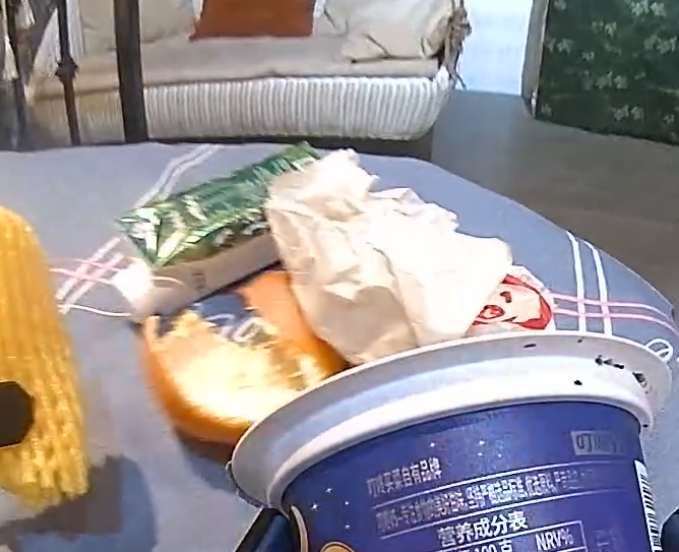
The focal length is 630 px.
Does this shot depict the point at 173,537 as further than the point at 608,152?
No

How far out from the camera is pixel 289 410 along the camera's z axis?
98mm

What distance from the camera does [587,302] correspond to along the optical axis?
1.056ft

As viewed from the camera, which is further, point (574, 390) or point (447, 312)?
point (447, 312)

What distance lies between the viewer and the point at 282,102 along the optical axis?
4.489ft

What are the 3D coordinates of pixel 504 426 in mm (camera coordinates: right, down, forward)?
(24, 22, 87)

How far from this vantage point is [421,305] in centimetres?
21.6

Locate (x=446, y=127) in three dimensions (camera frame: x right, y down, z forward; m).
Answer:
(0.345, -0.506, 2.066)

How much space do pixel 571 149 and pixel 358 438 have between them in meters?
2.000

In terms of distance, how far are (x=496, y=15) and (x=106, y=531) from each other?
8.180 feet

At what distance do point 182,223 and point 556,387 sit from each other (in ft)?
0.870

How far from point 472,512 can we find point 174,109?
57.06 inches

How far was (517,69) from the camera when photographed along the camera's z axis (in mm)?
2415

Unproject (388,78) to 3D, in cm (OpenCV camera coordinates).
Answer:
(9.2, -42.8, 131.5)

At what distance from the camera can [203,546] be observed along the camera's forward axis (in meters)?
0.213

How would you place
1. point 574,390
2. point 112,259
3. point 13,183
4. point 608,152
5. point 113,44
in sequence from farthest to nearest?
point 608,152
point 113,44
point 13,183
point 112,259
point 574,390

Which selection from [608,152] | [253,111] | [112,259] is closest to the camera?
[112,259]

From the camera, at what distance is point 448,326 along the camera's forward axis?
20.8cm

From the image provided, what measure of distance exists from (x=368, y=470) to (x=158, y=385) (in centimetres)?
18.1

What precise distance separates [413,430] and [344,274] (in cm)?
15.3

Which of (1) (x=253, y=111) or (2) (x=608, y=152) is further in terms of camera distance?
(2) (x=608, y=152)

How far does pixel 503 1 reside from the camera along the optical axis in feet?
7.494

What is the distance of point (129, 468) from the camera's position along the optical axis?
0.248 m
